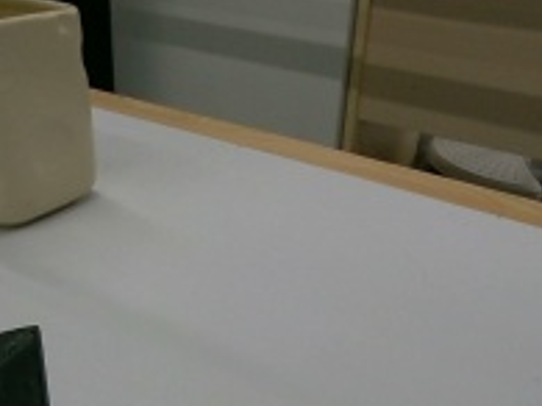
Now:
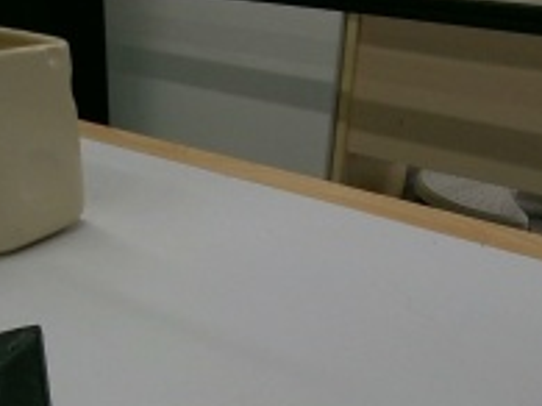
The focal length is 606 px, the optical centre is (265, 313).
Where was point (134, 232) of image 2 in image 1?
[146, 203]
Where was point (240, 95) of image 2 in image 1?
[250, 61]
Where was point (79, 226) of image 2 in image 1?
[91, 198]
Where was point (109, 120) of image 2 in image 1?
[116, 86]
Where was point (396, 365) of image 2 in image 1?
[409, 340]
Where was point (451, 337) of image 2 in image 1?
[466, 312]
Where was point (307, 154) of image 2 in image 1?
[318, 122]
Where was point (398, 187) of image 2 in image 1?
[410, 156]
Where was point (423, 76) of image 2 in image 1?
[438, 41]
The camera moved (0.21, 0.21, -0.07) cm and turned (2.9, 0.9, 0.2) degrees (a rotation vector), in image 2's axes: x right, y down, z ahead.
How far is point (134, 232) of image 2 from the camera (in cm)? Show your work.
Match in image 1: (146, 203)
Lens distortion: small
Corrected for the turn = (146, 203) rotated by (-2.9, -0.9, -0.2) degrees = (137, 235)
Parallax in x = 137 - 134 = 3 px, too small to triangulate
Depth ~ 38.0 cm
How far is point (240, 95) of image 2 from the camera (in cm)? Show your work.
Match in image 1: (250, 61)
Lens distortion: small
Corrected for the turn = (250, 61) rotated by (-2.9, -0.9, -0.2) degrees = (240, 96)
Parallax in y = 96 - 95 = 1 px, too small to triangulate
Depth ~ 159.3 cm
